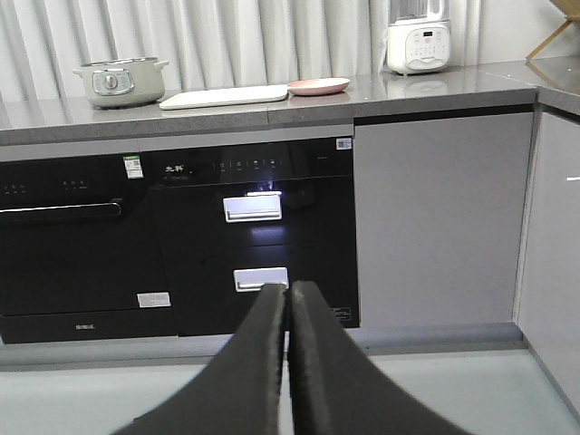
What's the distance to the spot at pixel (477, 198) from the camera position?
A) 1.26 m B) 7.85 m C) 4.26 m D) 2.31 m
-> A
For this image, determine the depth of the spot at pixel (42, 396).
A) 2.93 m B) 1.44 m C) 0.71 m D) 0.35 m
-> B
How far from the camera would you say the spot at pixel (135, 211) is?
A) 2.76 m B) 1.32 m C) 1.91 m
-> B
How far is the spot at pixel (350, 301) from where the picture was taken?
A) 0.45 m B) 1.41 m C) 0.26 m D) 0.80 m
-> B
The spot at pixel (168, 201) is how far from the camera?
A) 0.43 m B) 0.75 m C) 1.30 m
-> C
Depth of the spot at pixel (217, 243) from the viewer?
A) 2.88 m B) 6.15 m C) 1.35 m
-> C
